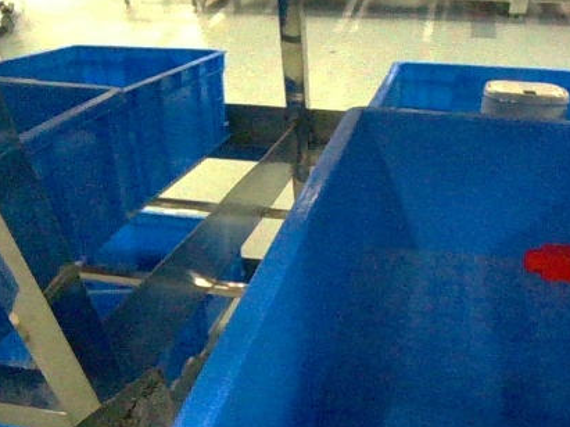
Query: How much extra depth does the surface at (432, 272) have over the surface at (32, 248)? Answer in a sentence.
Result: I'd say 10 inches.
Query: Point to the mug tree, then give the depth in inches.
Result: I can't see the mug tree here.
